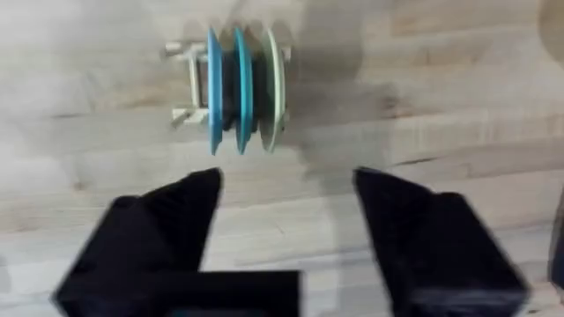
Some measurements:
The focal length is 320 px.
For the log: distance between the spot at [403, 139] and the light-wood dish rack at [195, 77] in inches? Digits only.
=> 9.8
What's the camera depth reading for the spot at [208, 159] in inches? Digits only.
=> 15.0
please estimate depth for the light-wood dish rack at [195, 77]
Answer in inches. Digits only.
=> 13.5
